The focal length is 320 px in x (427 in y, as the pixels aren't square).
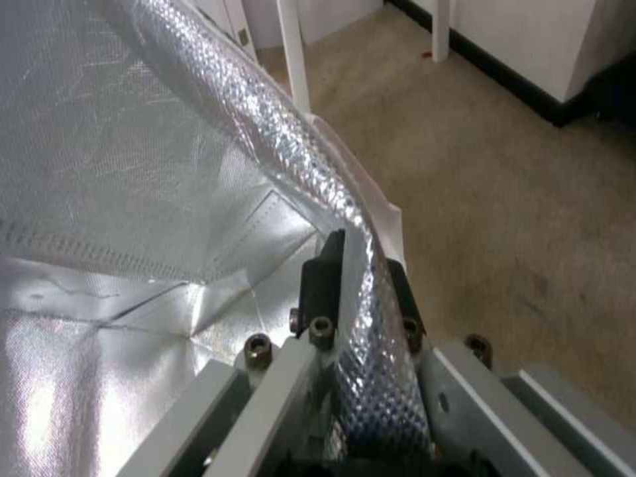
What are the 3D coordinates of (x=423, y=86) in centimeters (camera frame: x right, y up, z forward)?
(34.5, 38.0, 104.4)

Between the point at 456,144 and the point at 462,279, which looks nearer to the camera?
the point at 462,279

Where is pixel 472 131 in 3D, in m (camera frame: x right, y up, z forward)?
(0.436, 0.232, 0.899)

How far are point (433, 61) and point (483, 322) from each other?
2.460 ft

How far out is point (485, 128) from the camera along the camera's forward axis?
2.929 feet

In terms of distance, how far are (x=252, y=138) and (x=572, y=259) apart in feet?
2.533

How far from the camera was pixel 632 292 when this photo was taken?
0.602 metres

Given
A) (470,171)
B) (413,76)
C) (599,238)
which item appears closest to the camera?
(599,238)

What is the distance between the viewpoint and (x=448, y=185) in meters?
0.822

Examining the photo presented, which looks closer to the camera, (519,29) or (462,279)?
(462,279)

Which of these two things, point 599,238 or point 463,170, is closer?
point 599,238

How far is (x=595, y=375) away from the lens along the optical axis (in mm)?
547

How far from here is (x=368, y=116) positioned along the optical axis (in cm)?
103.3

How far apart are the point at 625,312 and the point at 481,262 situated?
0.246 metres

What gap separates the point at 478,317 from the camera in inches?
25.15

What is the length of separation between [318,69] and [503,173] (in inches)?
28.99

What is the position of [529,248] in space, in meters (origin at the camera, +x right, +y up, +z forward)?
(0.459, -0.010, 0.689)

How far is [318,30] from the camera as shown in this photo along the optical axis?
134.6cm

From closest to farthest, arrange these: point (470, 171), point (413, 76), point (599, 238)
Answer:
point (599, 238)
point (470, 171)
point (413, 76)

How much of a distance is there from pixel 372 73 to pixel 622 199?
29.79 inches

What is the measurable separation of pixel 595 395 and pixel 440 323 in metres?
0.256

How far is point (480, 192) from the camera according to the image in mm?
790

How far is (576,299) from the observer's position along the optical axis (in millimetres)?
617
